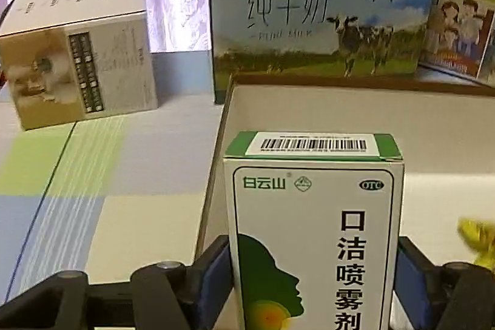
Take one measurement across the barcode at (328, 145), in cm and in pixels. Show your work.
True size ≈ 3.2 cm
Edge pixels: (261, 145), (367, 145)
Size in the image = 367 - 261 = 106 px
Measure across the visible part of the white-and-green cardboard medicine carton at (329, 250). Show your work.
True size ≈ 4.9 cm
Edge pixels: (231, 249), (395, 252)
Size in the image = √((395 - 231)² + (252 - 249)²) = 164 px
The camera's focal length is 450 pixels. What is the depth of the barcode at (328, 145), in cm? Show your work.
Distance from the camera = focal length × true size / size in the image = 450 × 3.2 / 106 = 13.6 cm
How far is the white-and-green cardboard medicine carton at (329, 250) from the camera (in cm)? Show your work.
Distance from the camera = focal length × true size / size in the image = 450 × 4.9 / 164 = 13.4 cm
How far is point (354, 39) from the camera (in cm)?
54.3
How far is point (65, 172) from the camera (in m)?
0.439
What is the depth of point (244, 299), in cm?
13.5
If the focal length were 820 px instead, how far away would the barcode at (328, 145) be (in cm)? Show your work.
Distance from the camera = focal length × true size / size in the image = 820 × 3.2 / 106 = 24.8 cm
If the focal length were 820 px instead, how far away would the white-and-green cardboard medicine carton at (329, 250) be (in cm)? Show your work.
Distance from the camera = focal length × true size / size in the image = 820 × 4.9 / 164 = 24.5 cm
